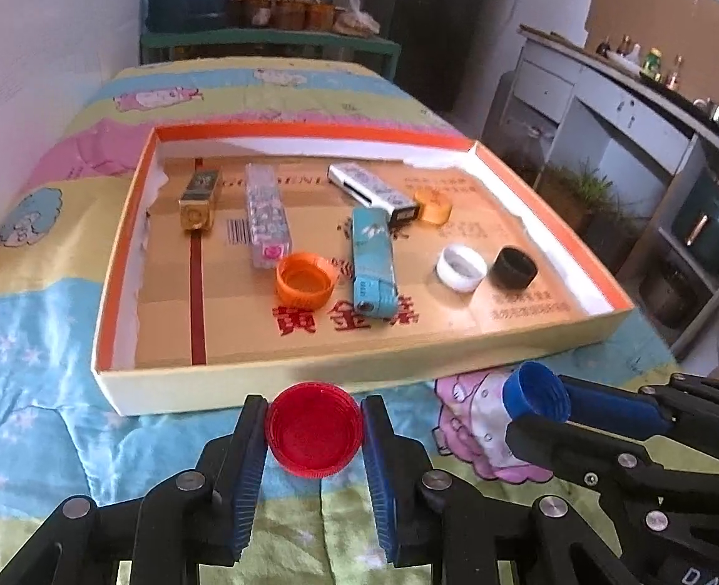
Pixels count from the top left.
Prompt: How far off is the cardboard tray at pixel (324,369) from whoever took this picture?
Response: 14.0 centimeters.

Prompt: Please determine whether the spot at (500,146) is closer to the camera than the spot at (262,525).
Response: No.

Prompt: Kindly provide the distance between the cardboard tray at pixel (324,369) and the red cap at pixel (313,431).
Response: 2.7 centimeters.

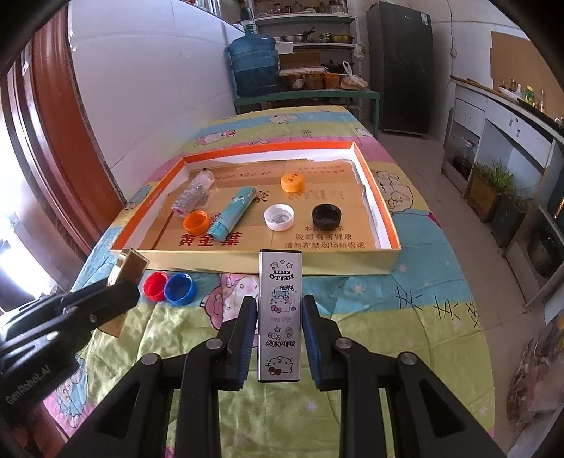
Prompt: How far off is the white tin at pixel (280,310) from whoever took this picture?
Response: 11.6 centimeters.

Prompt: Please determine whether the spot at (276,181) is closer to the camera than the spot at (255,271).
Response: No.

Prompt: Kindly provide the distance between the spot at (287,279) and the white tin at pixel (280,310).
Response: 1.8 centimeters.

